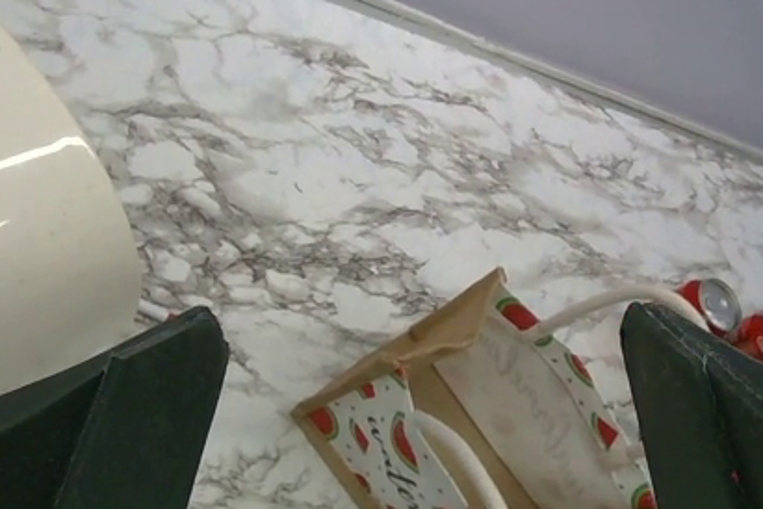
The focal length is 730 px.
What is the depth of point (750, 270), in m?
0.92
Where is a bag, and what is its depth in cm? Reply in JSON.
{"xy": [483, 417], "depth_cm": 62.5}
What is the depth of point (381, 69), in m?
0.77
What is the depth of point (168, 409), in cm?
12.0
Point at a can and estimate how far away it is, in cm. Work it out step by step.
Location: (726, 318)
Endpoints: (694, 279), (737, 328)
Span in pixels = √((737 − 694)² + (328 − 279)²) = 65 px
True span ≈ 6.2 cm
Distance from the camera = focal length × true span / span in pixels = 730 × 6.2 / 65 = 69.6 cm
